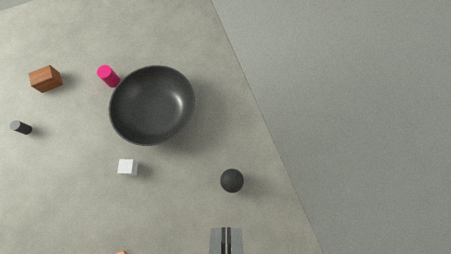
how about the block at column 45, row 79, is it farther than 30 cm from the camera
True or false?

True

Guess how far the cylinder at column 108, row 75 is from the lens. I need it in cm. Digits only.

49.4

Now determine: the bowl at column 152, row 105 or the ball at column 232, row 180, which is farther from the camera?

bowl

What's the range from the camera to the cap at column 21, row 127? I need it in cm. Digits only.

48.5

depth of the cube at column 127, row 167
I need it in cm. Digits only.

45.1

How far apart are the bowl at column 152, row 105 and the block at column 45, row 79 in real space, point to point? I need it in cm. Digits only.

21.2

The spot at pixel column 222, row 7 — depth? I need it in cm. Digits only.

160.5

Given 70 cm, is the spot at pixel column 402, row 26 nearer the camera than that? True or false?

False

